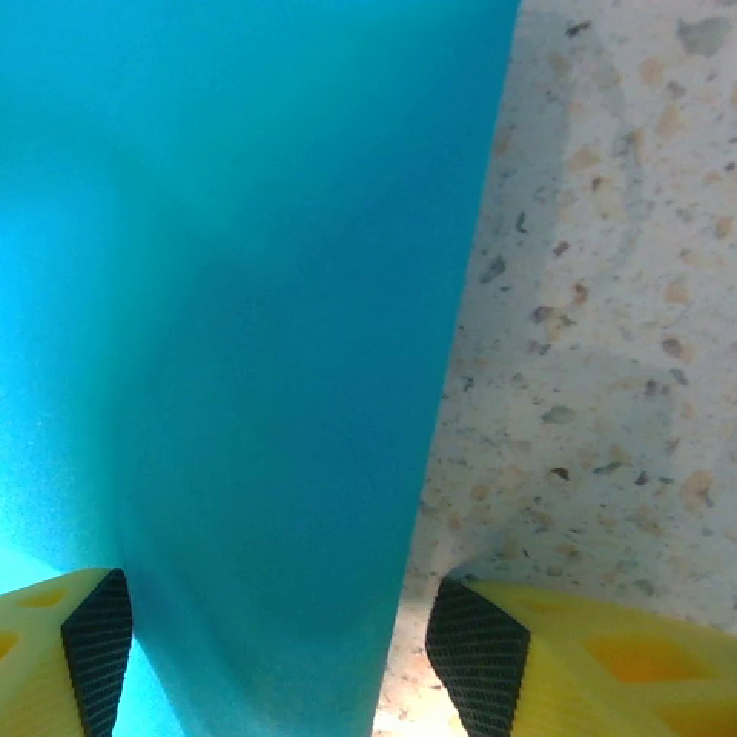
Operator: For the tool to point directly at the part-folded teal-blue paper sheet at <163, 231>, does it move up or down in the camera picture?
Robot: Nudge it up.
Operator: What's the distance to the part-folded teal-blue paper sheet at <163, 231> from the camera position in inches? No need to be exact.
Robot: 3 inches.
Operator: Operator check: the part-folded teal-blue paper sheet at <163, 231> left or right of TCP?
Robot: Left for the part-folded teal-blue paper sheet at <163, 231>.
